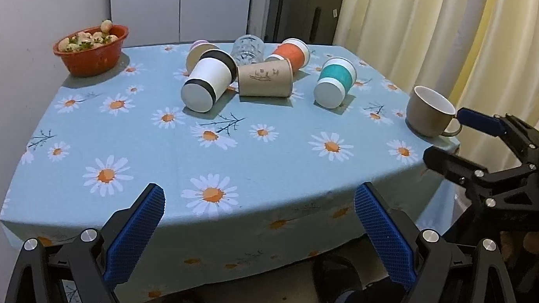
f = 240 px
If the image were spun half a turn in its own plane, would the beige mug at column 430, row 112 lie to the right or left of the brown paper cup at column 269, row 78? Format: JSON

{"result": "left"}

Suppose the beige mug gets bumped rightward in the photo. Does that move it toward the centre? Format: JSON

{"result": "no"}

